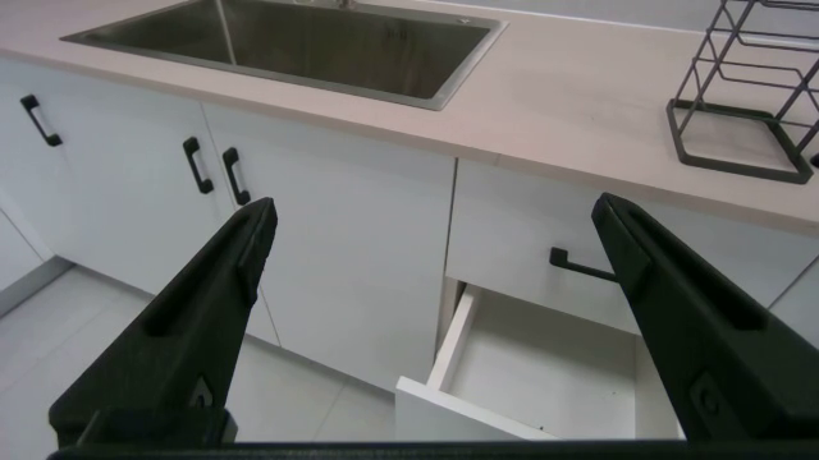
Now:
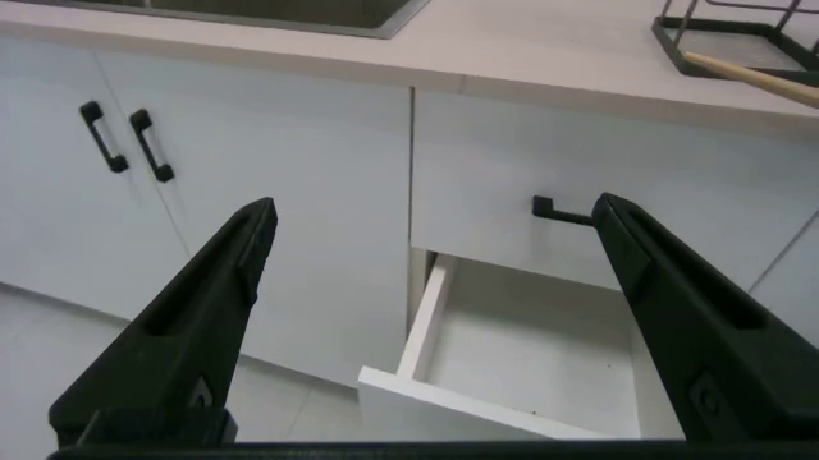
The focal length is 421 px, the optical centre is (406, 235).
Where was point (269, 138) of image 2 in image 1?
[334, 181]
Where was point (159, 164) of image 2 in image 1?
[240, 190]
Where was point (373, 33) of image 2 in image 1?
[426, 104]
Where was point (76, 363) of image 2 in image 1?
hidden
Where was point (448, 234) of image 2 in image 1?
[477, 270]
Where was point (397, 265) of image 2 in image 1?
[431, 290]
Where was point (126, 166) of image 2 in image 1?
[211, 188]
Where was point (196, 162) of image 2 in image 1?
[271, 193]
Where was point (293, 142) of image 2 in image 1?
[354, 186]
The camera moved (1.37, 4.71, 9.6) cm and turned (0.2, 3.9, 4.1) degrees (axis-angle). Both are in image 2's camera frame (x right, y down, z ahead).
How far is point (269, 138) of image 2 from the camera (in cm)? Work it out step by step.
Same point in image 1: (334, 181)
Lens distortion: small
With the camera's turn undone = (334, 181) rotated by (-0.2, -3.9, -4.1) degrees = (300, 188)
Shift in y = 188 - 138 = 50 px
Pixels from centre = 188 - 235 = -47 px
Depth = (focal length · move down - pixels from centre · move ahead) / shift = (421 · 4.71 - (-47) · 9.6) / 50 = (1982.91 - (-451.2)) / 50 = 2434.11 / 50 = 48.7 cm
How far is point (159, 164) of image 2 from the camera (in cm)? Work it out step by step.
Same point in image 1: (240, 190)
Lens distortion: small
With the camera's turn undone = (240, 190) rotated by (-0.2, -3.9, -4.1) degrees = (203, 204)
Shift in x = 203 - 159 = 44 px
Pixels from centre = 203 - 406 = -203 px
Depth = (focal length · move right - pixels from centre · move ahead) / shift = (421 · 1.37 - (-203) · 9.6) / 44 = (576.77 - (-1948.8)) / 44 = 2525.57 / 44 = 57.4 cm
